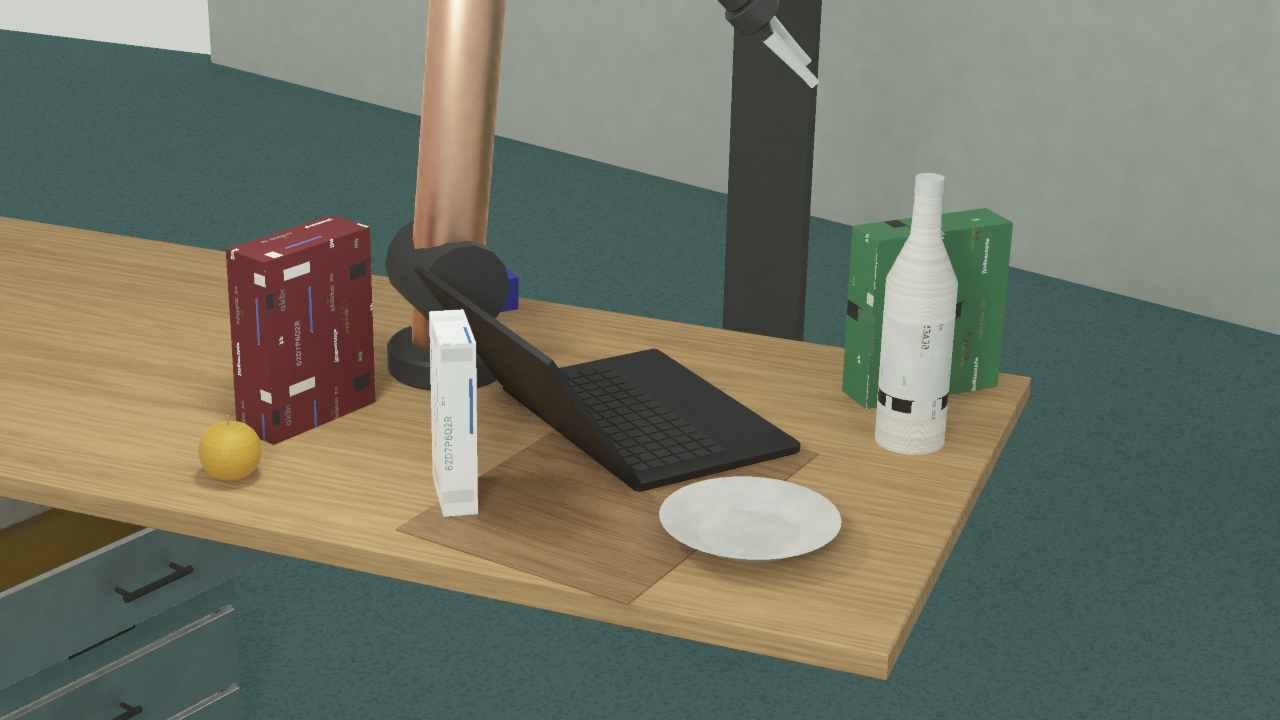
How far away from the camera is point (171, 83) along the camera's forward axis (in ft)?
23.291

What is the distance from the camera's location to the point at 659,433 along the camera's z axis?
220.9 cm

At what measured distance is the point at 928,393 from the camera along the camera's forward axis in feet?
7.154

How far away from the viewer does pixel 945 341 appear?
2.166 metres

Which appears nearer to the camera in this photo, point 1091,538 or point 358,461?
point 358,461

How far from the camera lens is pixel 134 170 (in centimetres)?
617.5

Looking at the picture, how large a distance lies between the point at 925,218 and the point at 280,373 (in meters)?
0.701

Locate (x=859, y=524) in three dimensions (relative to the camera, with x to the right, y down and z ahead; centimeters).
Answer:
(22.0, 16.5, 205.2)

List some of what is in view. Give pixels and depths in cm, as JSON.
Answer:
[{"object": "box", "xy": [301, 327], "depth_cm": 218.2}]

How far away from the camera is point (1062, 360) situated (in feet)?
16.190

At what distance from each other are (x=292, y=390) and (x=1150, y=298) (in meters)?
3.555

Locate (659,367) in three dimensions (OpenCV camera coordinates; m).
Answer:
(0.023, 0.009, 2.381)

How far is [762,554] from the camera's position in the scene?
1977 mm

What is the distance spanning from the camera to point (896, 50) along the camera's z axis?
18.272ft

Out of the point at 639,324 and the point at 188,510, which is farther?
the point at 639,324

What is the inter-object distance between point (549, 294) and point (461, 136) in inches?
118.97

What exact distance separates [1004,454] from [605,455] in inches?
97.52

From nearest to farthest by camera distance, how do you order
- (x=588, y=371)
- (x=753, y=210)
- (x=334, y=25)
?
1. (x=588, y=371)
2. (x=753, y=210)
3. (x=334, y=25)
